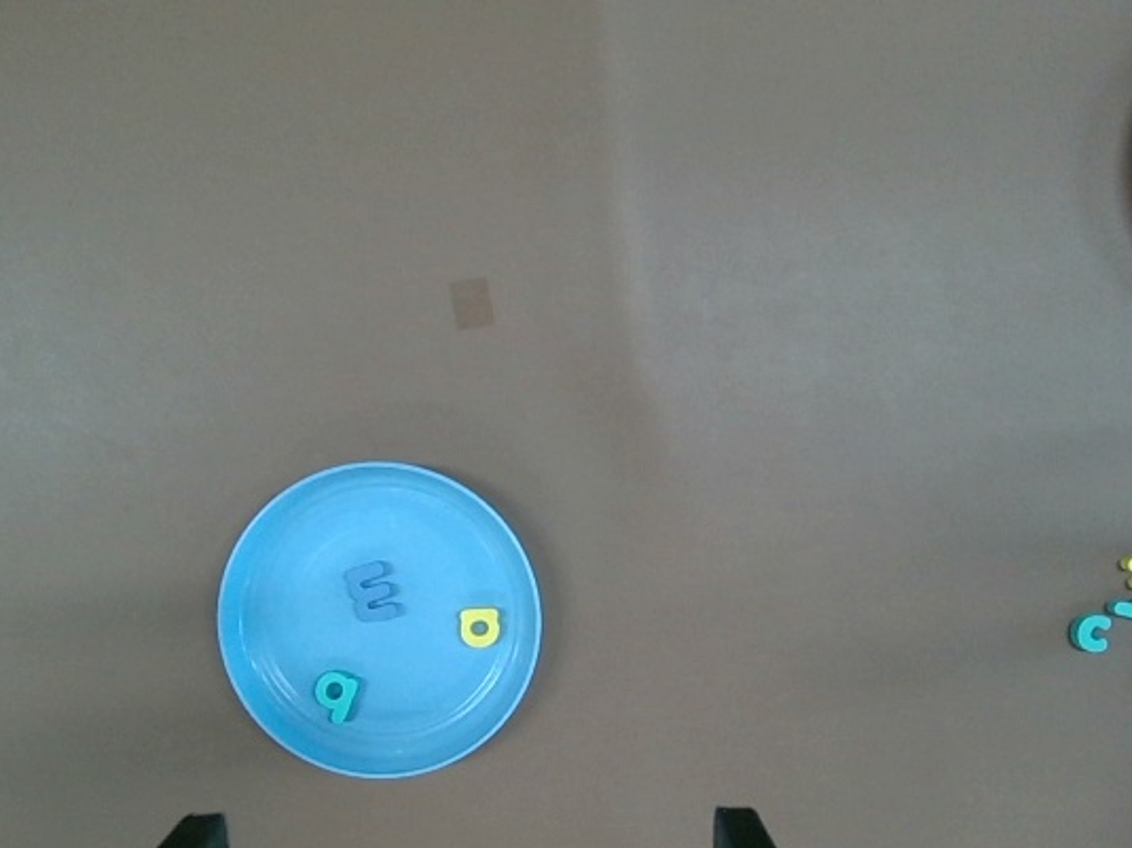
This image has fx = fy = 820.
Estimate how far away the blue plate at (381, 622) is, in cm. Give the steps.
True size ≈ 19.8 cm
Opposite edges: (218, 620), (540, 620)
Size in the image = 540 - 218 = 322 px
Depth = focal length · true size / size in the image = 820 · 19.8 / 322 = 50.4 cm
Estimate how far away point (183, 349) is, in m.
0.51
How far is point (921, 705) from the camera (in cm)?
54.3
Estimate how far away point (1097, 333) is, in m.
0.52
